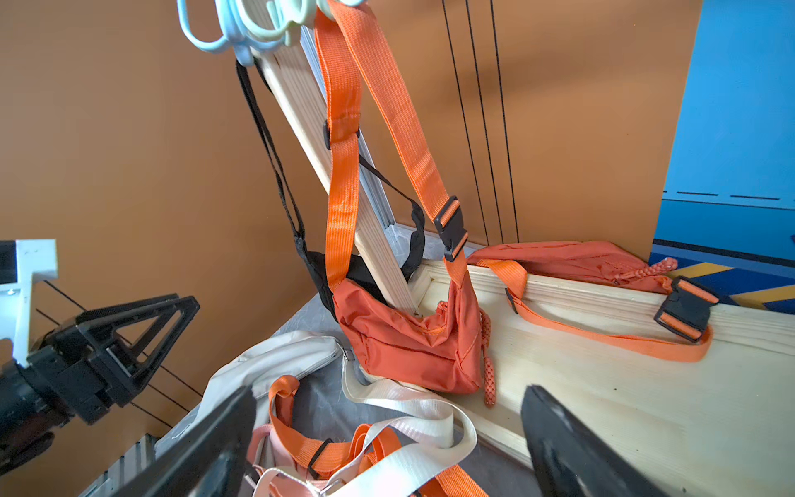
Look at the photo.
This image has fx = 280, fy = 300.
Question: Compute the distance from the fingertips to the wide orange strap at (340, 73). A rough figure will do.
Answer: 24 cm

